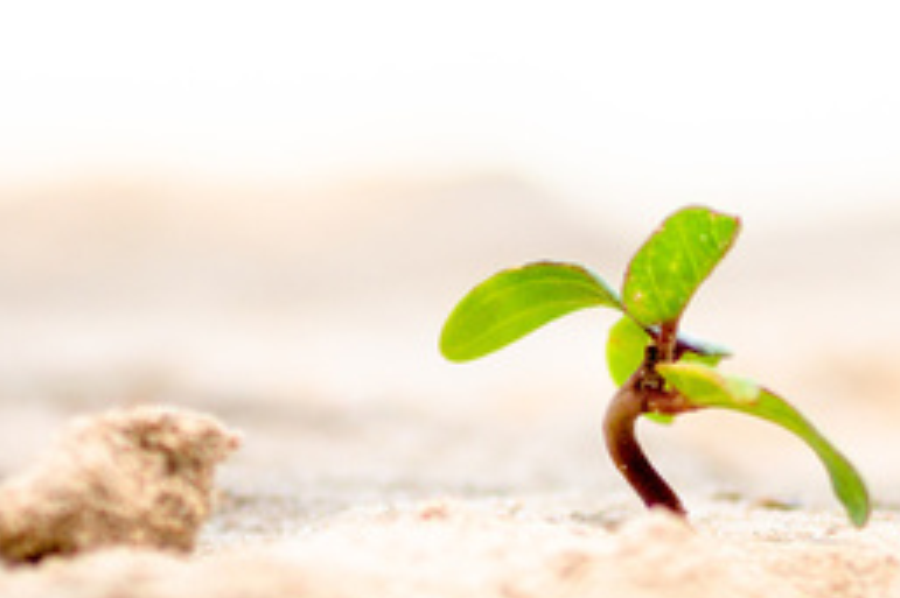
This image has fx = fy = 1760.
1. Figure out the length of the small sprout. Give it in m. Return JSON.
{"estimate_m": 0.029}
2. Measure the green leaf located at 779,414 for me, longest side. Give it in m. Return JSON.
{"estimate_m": 0.016}
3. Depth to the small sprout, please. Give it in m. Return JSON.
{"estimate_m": 0.123}
